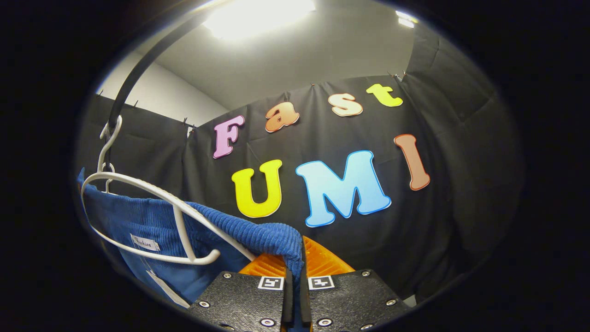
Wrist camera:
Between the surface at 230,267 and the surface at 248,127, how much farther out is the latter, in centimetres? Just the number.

75.3

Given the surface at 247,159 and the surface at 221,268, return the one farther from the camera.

surface at 247,159

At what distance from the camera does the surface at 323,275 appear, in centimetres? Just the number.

7.2

